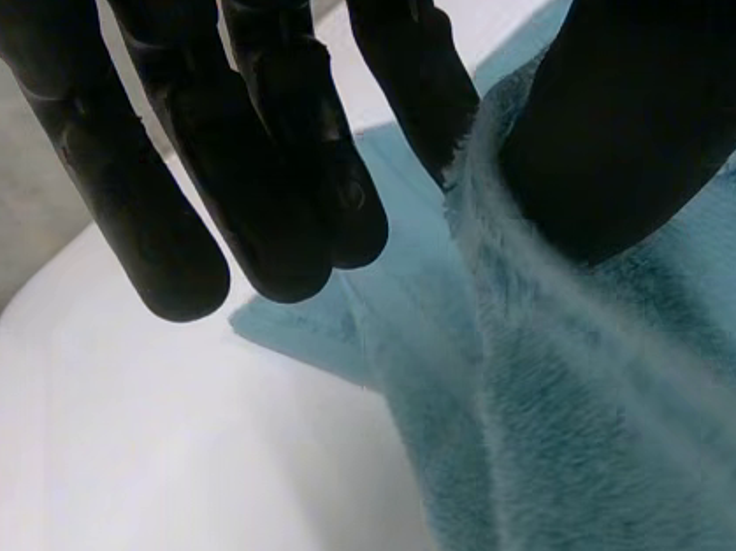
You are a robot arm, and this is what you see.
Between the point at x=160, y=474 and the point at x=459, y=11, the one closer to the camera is the point at x=160, y=474.
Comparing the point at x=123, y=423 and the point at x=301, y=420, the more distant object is the point at x=123, y=423.
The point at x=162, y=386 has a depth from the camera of 382 mm.
